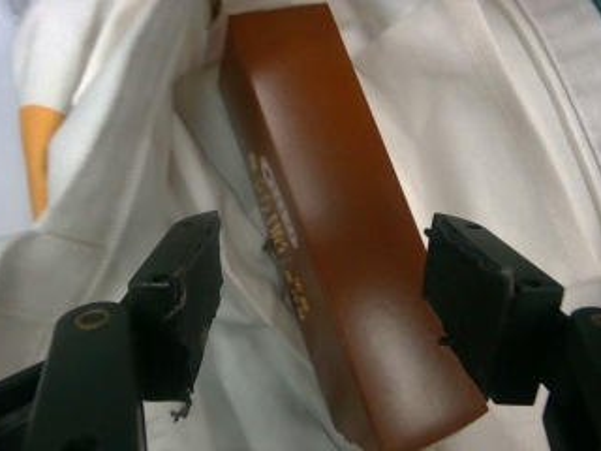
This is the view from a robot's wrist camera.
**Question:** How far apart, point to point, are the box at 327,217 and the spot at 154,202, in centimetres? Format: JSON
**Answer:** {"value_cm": 6.9}

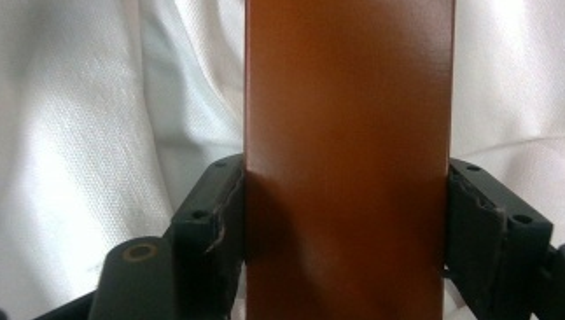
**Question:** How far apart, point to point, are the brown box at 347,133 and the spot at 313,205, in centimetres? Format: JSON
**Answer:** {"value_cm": 1.9}

